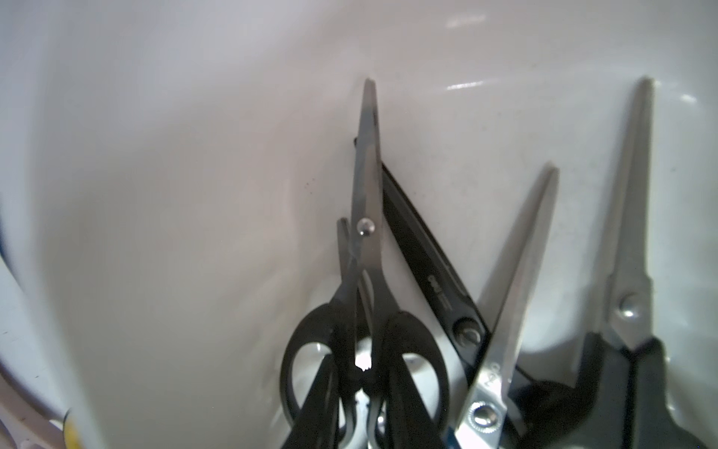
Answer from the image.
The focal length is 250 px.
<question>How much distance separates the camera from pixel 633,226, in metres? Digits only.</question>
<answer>0.079</answer>
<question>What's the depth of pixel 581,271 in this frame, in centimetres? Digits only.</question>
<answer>8.3</answer>
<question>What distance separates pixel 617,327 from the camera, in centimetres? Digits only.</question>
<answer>7.8</answer>
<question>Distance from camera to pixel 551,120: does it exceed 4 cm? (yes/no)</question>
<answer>yes</answer>
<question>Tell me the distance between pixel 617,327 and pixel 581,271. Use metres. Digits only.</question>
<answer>0.018</answer>
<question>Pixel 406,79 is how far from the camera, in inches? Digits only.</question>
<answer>3.2</answer>
